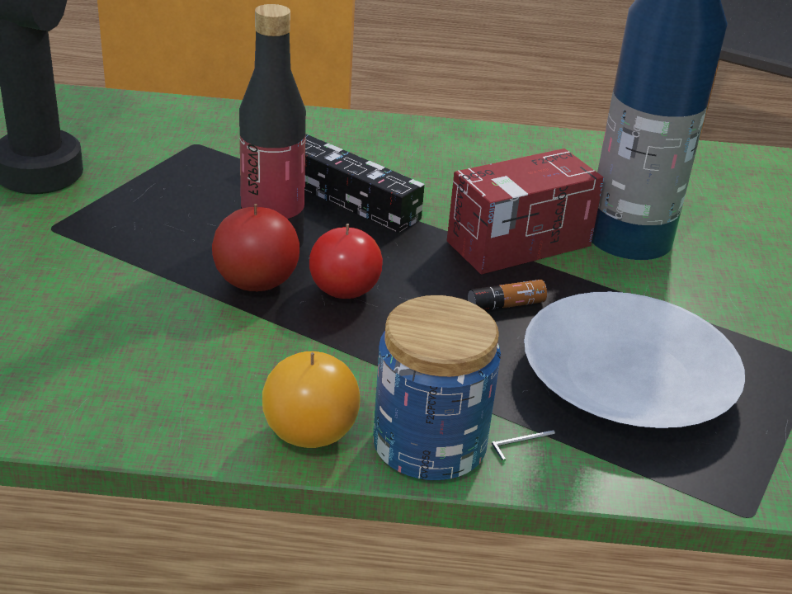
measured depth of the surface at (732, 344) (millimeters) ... 934
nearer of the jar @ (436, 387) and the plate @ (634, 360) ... jar
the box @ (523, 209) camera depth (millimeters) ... 1022
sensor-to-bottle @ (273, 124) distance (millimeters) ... 966
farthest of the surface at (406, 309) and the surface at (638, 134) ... surface at (638, 134)
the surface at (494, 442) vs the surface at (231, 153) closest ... surface at (494, 442)
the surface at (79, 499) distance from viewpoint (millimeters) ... 1754
